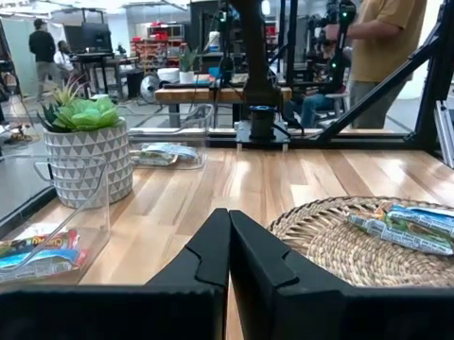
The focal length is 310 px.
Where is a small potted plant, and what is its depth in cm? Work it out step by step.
Position in the image: (85, 127)
Opposite edges: (48, 151), (127, 133)
Apparent size = sqrt((127 - 48)^2 + (151 - 133)^2) = 81 px
Real size ≈ 12.2 cm
Distance from the camera = focal length * real size / apparent size = 310 * 12.2 / 81 = 46.7 cm
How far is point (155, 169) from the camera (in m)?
0.647
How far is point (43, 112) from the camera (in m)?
0.476
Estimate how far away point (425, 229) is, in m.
0.367
